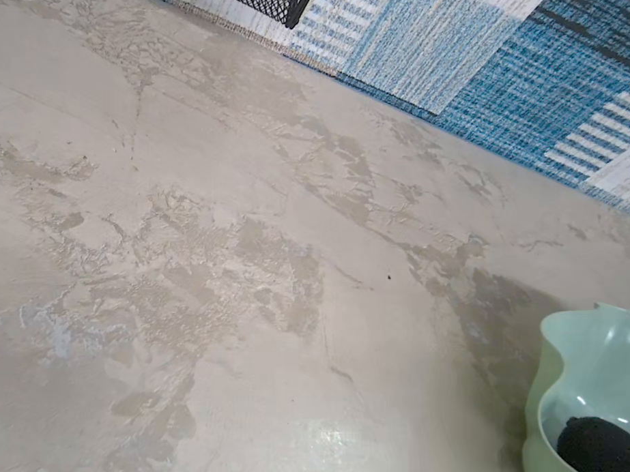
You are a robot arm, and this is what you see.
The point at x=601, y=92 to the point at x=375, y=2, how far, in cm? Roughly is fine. approximately 27 centimeters
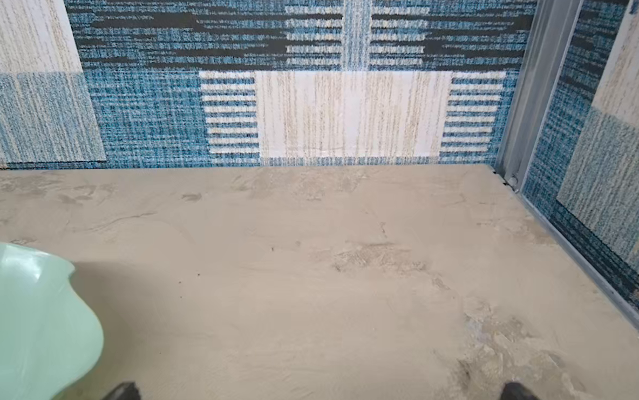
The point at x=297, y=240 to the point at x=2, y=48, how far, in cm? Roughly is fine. approximately 42 centimeters
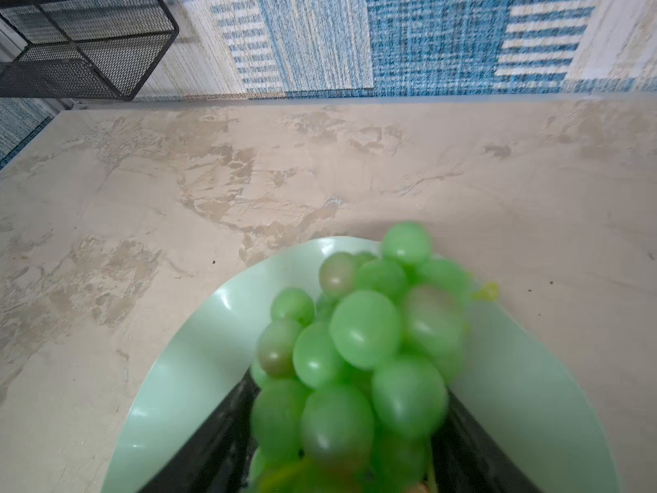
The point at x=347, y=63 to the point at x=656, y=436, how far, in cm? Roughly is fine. approximately 41 centimeters
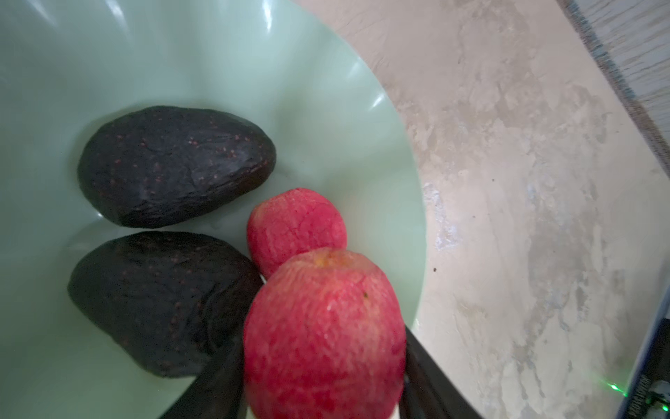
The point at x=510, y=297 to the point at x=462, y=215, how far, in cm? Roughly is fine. approximately 8 centimeters
